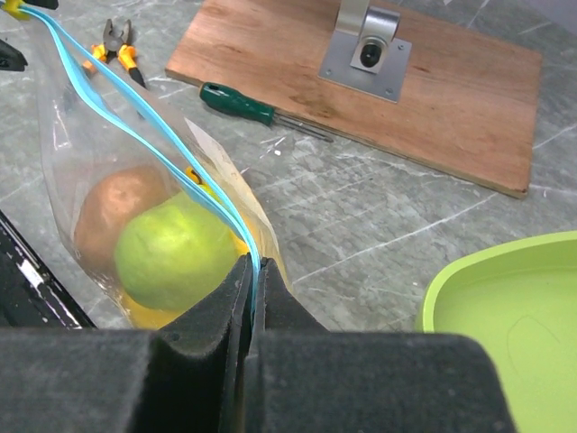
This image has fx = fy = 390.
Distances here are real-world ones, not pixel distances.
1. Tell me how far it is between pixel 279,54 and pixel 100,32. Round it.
The vector from pixel 279,54 to pixel 100,32 has a length of 22 centimetres.
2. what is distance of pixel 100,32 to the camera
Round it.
Pixel 100,32 appears at a camera distance of 47 centimetres.
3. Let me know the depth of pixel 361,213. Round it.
The depth of pixel 361,213 is 43 centimetres.
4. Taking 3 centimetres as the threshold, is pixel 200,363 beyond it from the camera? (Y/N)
Y
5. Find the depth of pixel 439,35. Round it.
From the viewpoint of this photo, pixel 439,35 is 52 centimetres away.
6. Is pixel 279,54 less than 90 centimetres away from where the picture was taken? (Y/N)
Y
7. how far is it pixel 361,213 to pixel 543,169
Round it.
In the real scene, pixel 361,213 and pixel 543,169 are separated by 24 centimetres, point to point.
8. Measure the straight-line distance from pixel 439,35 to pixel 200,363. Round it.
Going straight from pixel 439,35 to pixel 200,363 covers 58 centimetres.
